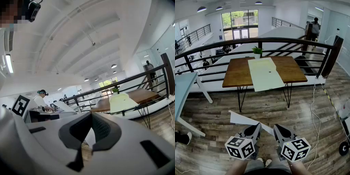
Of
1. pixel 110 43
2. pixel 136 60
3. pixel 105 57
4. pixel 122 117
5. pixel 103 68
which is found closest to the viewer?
pixel 122 117

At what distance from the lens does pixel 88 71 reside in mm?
6002

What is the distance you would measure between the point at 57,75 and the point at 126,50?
5844 millimetres

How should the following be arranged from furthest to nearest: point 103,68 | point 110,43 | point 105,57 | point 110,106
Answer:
point 103,68
point 105,57
point 110,43
point 110,106

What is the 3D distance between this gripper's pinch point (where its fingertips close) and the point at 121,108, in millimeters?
574

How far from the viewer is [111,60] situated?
183.06 inches

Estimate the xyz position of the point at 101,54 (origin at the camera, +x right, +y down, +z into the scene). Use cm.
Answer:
(116.7, -276.8, 375.0)

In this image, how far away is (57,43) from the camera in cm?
202.1

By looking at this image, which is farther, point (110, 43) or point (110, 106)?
point (110, 43)

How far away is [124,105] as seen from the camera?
0.52 metres

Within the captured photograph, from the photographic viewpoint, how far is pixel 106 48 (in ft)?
10.57

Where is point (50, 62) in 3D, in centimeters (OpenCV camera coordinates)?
(-258.2, -173.9, 299.1)

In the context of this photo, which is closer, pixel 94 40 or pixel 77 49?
pixel 94 40

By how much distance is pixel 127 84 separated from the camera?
6.666 ft

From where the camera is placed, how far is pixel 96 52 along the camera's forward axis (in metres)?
3.46

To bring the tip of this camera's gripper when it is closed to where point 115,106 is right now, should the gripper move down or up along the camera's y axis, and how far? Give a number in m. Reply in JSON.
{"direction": "down", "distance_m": 0.201}

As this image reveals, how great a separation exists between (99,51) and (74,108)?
413.0 centimetres

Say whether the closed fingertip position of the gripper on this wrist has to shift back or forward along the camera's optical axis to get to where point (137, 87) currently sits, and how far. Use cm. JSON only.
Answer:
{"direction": "forward", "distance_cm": 167.0}

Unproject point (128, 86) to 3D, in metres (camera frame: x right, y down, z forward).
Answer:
(1.908, -0.038, 1.999)

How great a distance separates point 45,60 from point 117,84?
4150mm

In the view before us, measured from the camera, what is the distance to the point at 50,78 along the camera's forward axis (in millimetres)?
4087

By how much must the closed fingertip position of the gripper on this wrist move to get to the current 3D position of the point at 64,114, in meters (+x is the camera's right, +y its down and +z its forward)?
(-0.062, 0.019, 0.019)

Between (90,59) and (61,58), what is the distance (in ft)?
7.66

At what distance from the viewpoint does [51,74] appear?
4.02m

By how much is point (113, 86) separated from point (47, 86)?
498.3 centimetres

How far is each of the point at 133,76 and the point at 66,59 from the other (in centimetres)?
411.1

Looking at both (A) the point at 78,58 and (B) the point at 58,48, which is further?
(A) the point at 78,58
